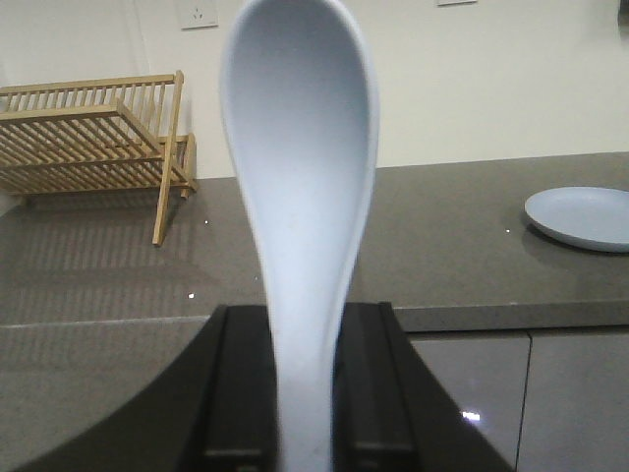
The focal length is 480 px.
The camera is 411 mm above the counter.
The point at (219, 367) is 348 mm above the counter.
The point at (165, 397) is 353 mm above the counter.
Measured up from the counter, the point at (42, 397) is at 0 mm.
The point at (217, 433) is 349 mm above the counter.
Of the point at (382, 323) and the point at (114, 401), the point at (382, 323) is higher.
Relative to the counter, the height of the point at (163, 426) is 355 mm.
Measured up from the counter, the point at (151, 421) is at 355 mm.
